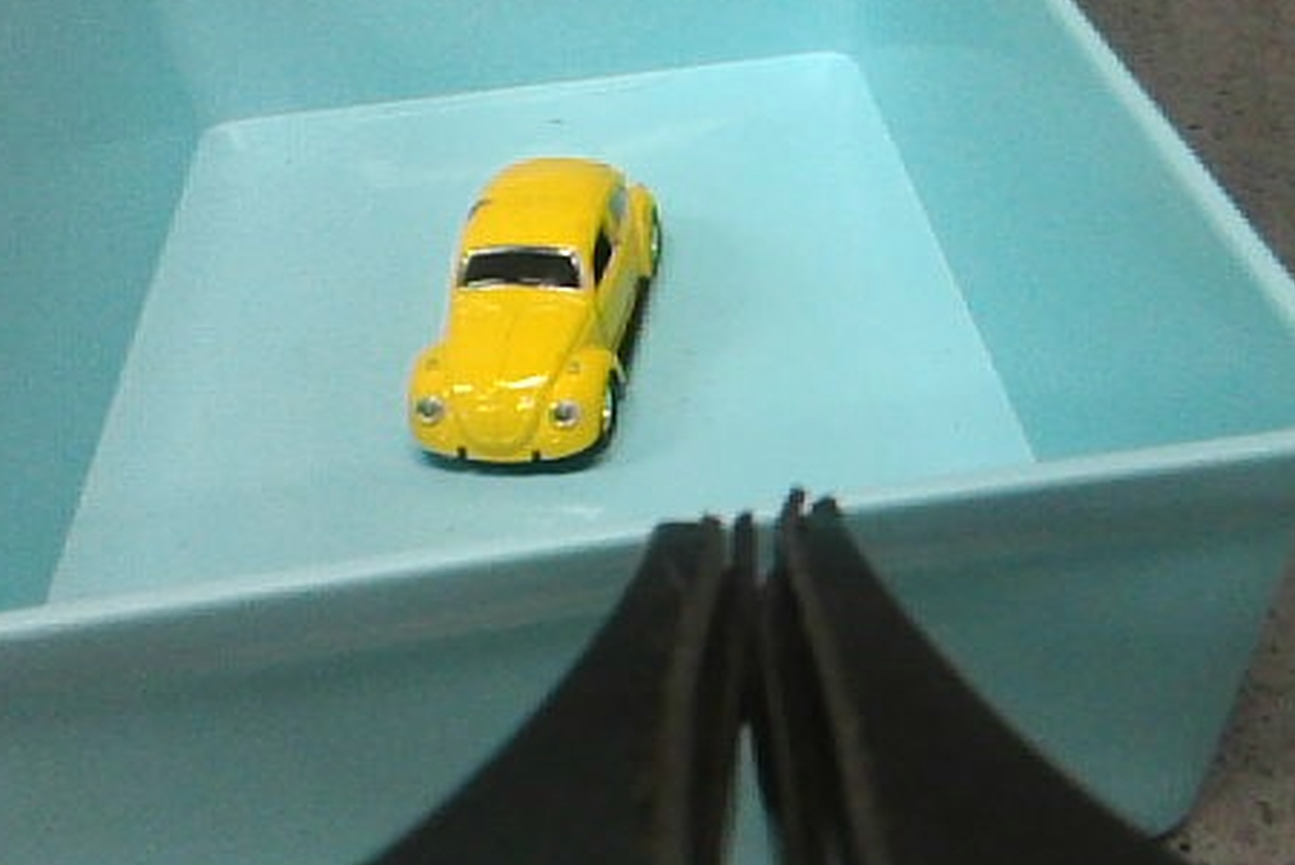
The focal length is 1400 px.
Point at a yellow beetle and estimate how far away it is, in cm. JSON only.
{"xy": [518, 383], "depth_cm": 31.9}
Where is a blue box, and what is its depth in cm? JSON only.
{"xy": [173, 633], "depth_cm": 17.4}
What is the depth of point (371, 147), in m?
0.452
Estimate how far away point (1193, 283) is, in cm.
23.3
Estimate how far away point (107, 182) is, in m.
0.380
